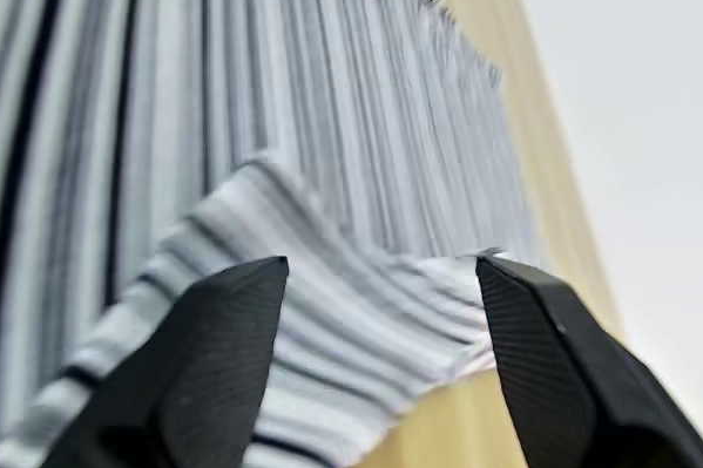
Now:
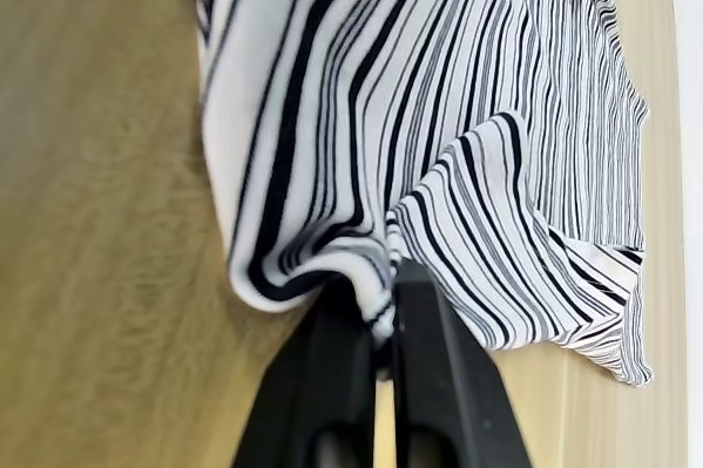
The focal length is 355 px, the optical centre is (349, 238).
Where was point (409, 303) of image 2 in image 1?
moved
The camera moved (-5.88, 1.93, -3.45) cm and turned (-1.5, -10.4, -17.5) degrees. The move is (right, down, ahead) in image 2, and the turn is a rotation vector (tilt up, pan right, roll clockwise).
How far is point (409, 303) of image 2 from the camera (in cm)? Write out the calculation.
In image 1: it moved, so can't triangulate
Depth by eye: about 6.9 cm
